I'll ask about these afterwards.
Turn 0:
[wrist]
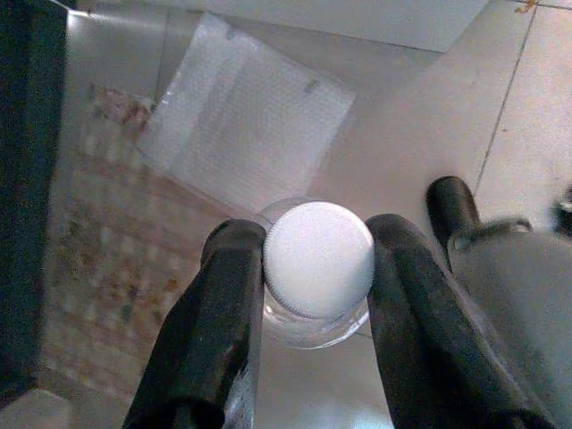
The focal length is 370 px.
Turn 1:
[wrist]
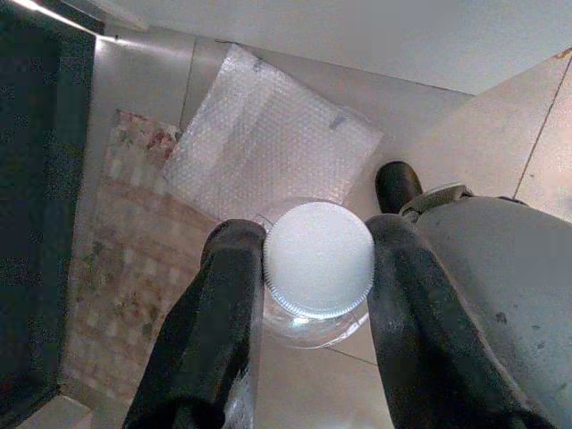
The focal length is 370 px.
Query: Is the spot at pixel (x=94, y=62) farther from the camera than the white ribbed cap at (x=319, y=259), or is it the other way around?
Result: The spot at pixel (x=94, y=62).
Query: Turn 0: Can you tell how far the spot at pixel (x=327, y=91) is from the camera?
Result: 23.9 inches.
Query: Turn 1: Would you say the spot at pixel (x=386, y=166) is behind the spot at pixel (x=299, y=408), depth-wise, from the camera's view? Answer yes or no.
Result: No.
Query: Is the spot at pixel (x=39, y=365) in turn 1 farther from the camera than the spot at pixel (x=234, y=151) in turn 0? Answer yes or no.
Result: Yes.
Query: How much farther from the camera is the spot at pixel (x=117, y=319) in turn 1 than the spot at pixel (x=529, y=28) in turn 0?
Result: 9.4 inches.
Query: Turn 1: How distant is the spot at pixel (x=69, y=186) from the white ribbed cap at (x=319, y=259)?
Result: 31.5 inches.
